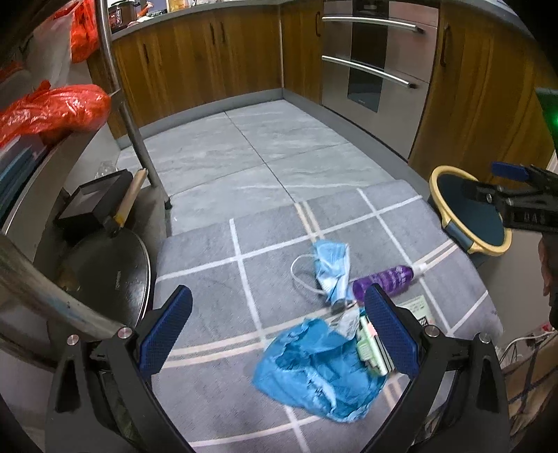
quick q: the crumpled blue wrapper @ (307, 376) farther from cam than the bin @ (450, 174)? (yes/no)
no
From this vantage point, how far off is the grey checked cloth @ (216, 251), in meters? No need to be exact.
around 0.32 m
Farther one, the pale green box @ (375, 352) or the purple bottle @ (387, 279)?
the purple bottle
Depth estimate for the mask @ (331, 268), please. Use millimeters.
around 261 mm
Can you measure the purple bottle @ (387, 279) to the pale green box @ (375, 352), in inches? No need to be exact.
around 4 in
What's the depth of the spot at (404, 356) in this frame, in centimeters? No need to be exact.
around 6 cm
